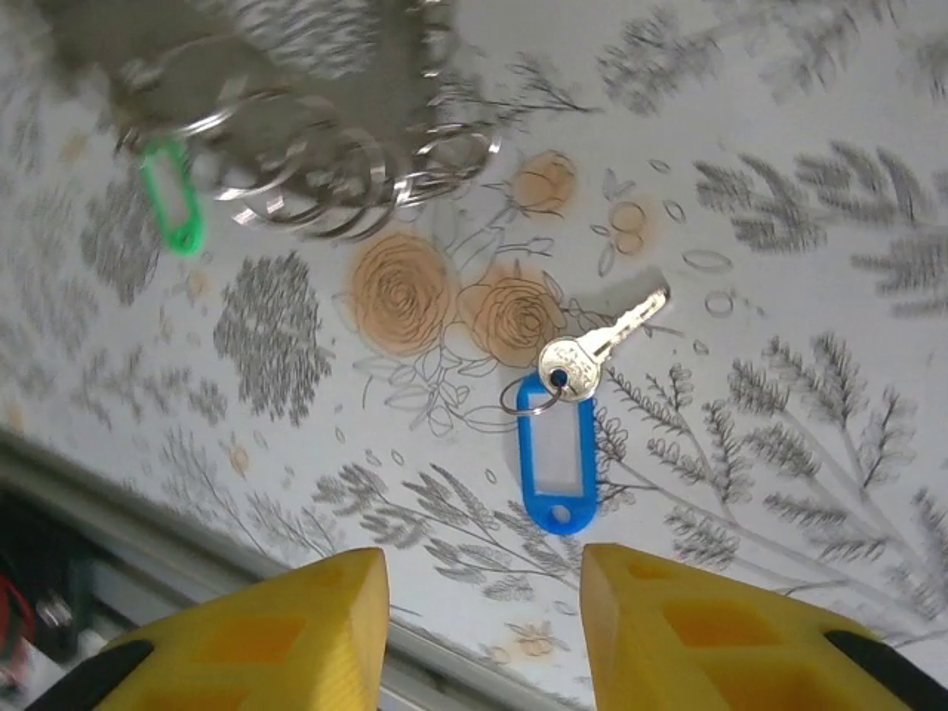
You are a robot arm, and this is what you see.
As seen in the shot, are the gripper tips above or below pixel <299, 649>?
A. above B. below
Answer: A
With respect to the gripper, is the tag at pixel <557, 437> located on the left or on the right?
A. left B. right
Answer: B
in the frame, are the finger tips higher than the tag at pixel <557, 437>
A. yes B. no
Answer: B
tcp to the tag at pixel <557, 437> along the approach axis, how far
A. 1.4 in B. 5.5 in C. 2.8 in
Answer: C
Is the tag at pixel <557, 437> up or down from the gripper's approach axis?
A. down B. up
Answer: A
